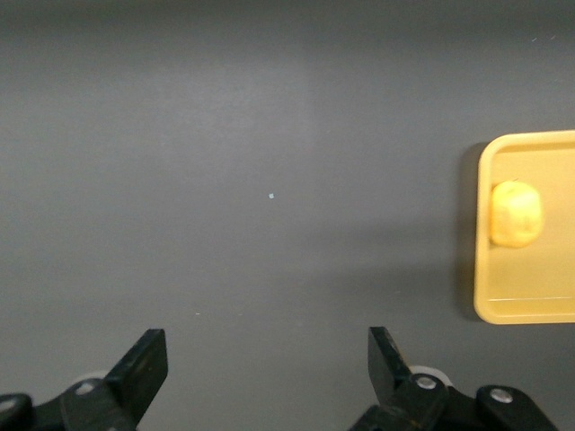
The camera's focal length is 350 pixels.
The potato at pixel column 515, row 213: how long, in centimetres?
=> 9 cm
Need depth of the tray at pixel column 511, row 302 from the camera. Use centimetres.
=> 50 cm
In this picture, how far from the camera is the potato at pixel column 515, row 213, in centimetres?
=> 44 cm
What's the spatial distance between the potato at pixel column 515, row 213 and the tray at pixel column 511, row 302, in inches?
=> 6 in
